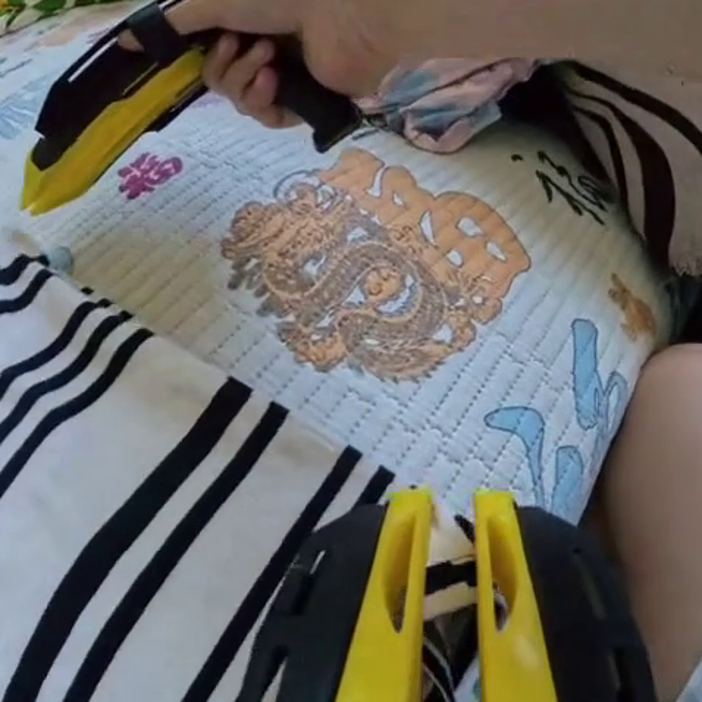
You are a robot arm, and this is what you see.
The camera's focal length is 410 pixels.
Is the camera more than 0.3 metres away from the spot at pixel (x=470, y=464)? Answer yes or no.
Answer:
No
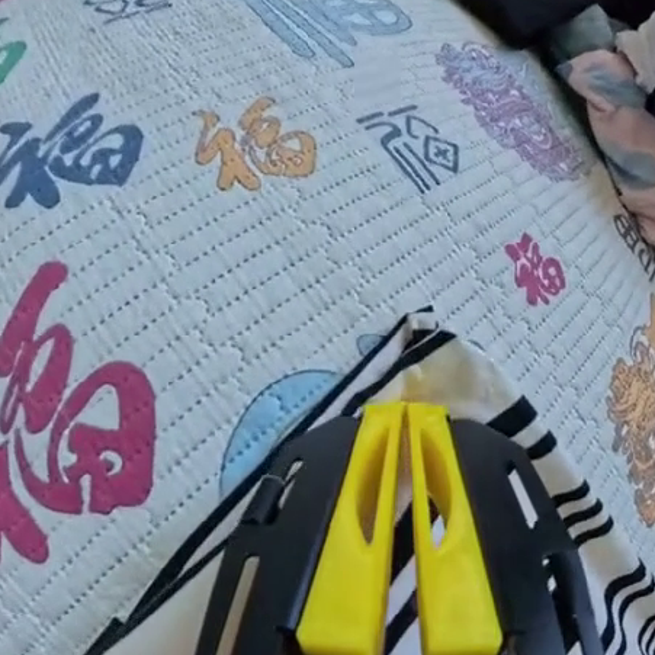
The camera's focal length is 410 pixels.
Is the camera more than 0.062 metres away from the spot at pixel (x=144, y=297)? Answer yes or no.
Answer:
Yes
